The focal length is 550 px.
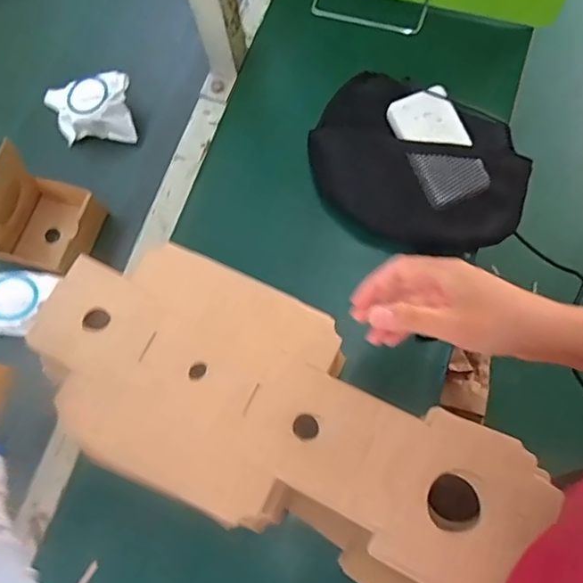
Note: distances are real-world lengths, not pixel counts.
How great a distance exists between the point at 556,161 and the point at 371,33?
1068 millimetres

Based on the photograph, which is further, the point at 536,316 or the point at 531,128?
the point at 531,128

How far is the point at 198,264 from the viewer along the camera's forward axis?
0.508 m

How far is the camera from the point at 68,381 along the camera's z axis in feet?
1.598

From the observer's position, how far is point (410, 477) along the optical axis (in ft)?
1.470

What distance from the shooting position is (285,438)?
0.463 metres

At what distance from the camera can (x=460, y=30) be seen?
716 millimetres

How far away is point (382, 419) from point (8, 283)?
0.438m

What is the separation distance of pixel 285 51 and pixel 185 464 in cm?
53.5

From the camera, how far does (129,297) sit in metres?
0.508

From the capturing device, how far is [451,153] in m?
0.618

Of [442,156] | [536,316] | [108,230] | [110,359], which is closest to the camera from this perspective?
[536,316]

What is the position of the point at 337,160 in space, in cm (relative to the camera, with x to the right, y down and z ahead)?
(5.4, -15.2, 64.3)

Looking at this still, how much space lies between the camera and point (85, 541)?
61.3 centimetres

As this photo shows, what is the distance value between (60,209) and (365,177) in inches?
14.78

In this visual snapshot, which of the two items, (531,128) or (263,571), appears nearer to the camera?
(263,571)

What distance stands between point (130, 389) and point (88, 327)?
7.0cm

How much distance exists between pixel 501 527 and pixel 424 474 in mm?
69

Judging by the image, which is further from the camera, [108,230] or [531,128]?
[531,128]

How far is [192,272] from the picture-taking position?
50.2 centimetres

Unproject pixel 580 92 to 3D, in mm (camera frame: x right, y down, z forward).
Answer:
(782, -539, 1477)

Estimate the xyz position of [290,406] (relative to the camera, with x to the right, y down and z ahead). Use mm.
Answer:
(-1, 98, 471)

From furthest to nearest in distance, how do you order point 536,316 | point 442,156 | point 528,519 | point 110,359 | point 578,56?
1. point 578,56
2. point 442,156
3. point 110,359
4. point 528,519
5. point 536,316
